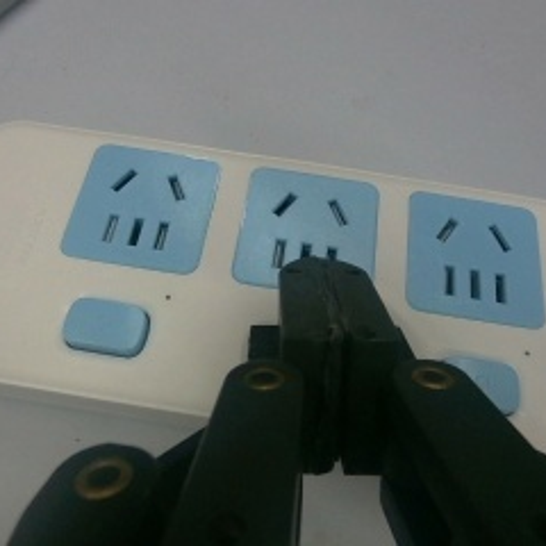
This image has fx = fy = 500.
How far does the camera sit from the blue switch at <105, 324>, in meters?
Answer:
0.110
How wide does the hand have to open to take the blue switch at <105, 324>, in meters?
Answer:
0.012
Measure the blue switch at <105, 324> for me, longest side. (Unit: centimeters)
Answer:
1.8
